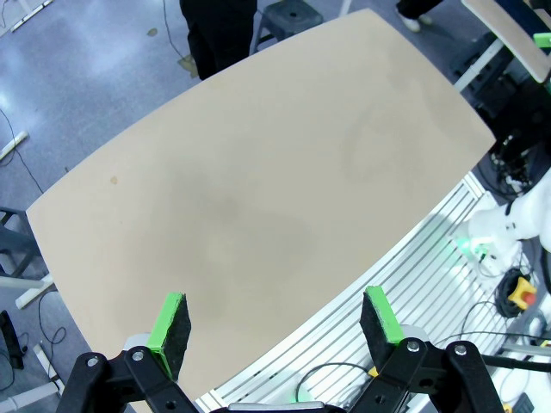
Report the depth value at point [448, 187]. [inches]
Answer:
The camera is 28.0 in from point [448, 187].
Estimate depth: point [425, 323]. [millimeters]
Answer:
I'd estimate 759 mm.
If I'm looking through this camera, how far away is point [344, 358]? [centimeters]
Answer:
Somewhere near 72.3 cm.
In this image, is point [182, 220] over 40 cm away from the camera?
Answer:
Yes
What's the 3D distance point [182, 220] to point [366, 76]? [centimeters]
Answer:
~60.7 cm
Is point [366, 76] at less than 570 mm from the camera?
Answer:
No
